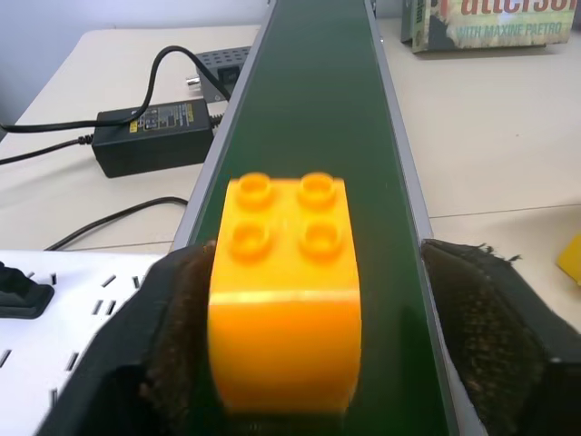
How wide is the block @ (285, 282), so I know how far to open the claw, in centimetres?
3.2
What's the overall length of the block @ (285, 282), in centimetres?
5.9
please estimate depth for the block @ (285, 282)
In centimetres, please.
7.8
